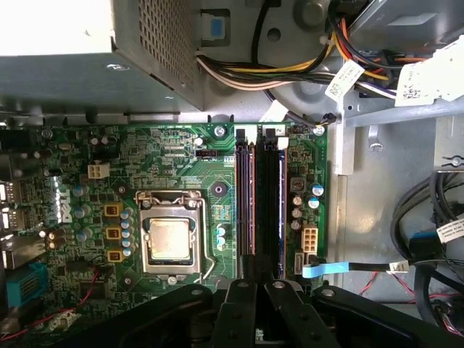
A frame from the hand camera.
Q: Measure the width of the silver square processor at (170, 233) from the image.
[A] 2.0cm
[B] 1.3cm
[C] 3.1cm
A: C
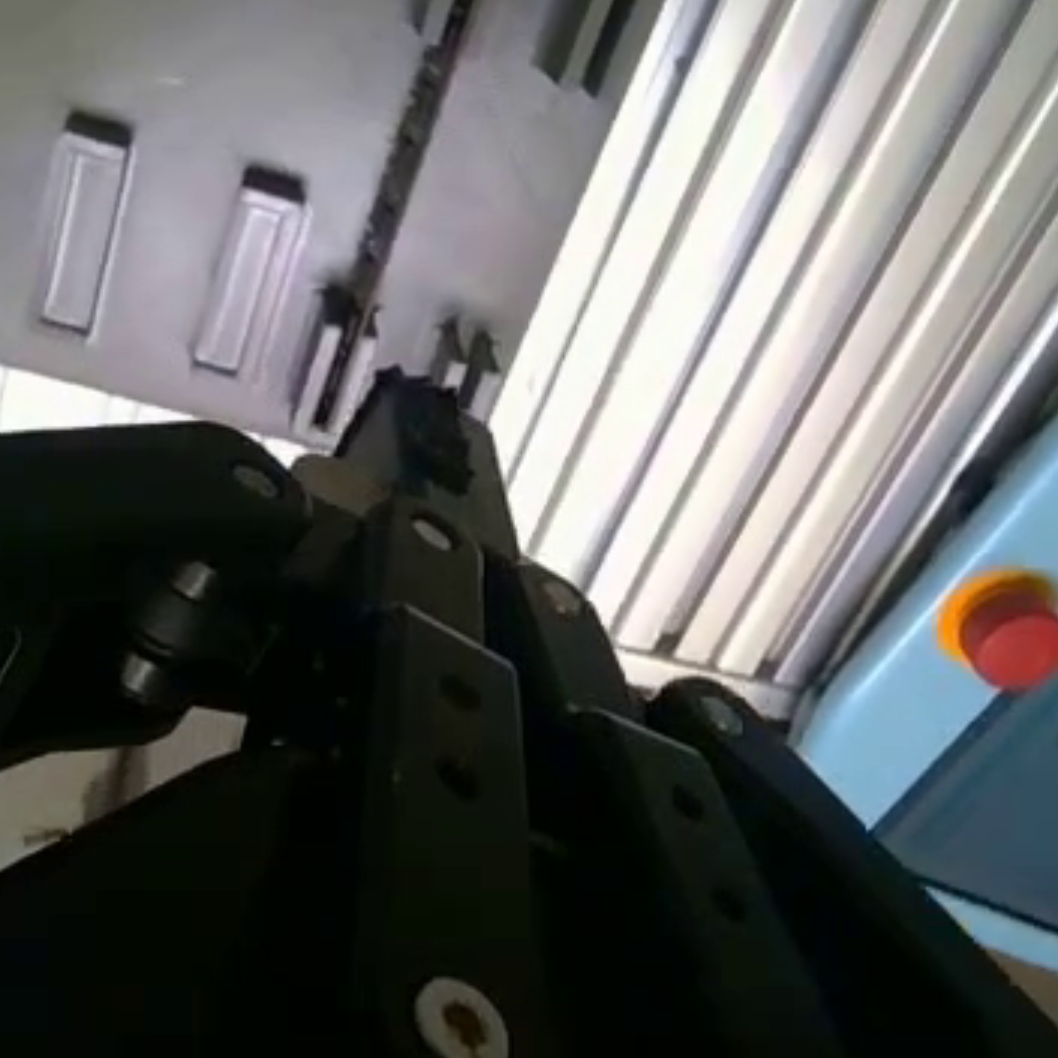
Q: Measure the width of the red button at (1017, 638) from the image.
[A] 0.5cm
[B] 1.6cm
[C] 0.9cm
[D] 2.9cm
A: D
